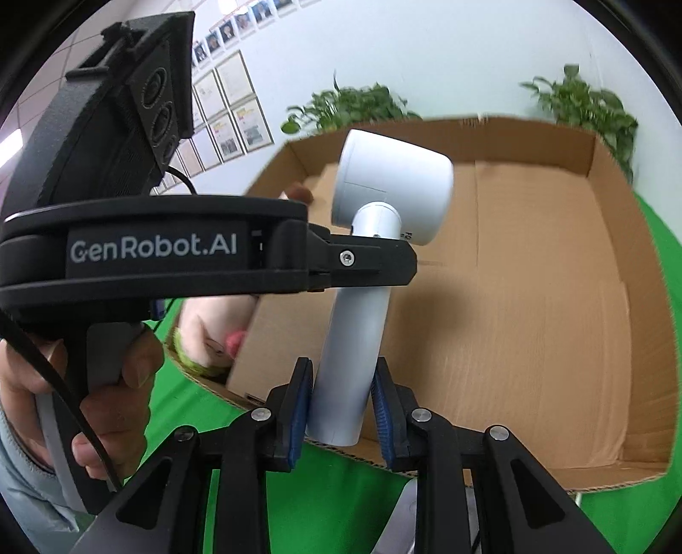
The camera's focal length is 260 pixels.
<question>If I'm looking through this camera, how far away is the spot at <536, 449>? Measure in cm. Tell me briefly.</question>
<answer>13.1 cm or so.</answer>
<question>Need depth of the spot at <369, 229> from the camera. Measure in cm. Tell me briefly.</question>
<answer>Approximately 11.7 cm.</answer>
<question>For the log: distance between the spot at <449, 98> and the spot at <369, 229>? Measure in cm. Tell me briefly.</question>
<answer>Approximately 111.3 cm.</answer>
